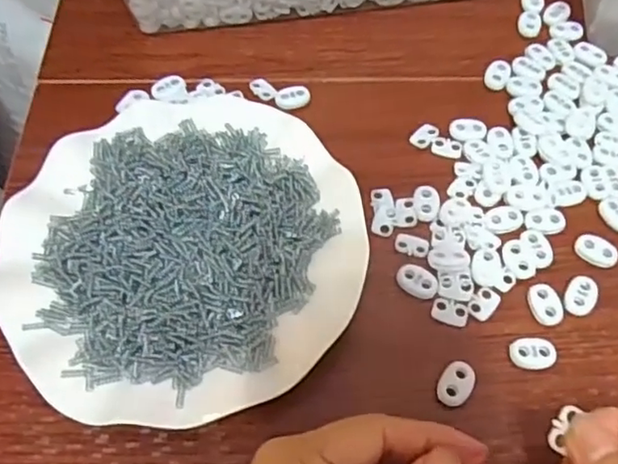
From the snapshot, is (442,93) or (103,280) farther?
(442,93)

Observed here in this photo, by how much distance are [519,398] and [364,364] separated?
0.078 m

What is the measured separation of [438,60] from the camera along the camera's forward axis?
1.340 ft

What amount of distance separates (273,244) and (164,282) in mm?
60

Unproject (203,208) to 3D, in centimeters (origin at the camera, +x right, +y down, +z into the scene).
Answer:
(-5.8, -1.3, 33.1)

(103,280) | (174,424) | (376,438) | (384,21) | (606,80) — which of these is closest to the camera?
(376,438)

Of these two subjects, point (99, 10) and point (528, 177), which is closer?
point (528, 177)

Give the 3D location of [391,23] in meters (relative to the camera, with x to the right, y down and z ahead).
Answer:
(0.059, -0.148, 0.429)

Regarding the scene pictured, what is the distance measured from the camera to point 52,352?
0.288m

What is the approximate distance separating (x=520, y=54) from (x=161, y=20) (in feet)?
0.801

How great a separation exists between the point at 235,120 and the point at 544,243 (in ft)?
0.626

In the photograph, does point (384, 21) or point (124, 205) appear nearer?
point (124, 205)

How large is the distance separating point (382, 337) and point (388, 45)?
21.5 centimetres

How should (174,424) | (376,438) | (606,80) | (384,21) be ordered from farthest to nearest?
1. (384,21)
2. (606,80)
3. (174,424)
4. (376,438)

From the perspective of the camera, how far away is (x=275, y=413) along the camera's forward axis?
0.288 meters

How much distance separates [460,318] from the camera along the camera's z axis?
315 mm

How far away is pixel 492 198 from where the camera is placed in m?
0.347

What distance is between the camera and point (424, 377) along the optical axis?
299 millimetres

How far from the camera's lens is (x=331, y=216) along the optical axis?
326mm

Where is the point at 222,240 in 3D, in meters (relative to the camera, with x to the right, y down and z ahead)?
(-0.046, 0.005, 0.322)

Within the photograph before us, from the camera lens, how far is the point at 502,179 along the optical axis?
1.135ft

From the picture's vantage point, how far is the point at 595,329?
311 millimetres
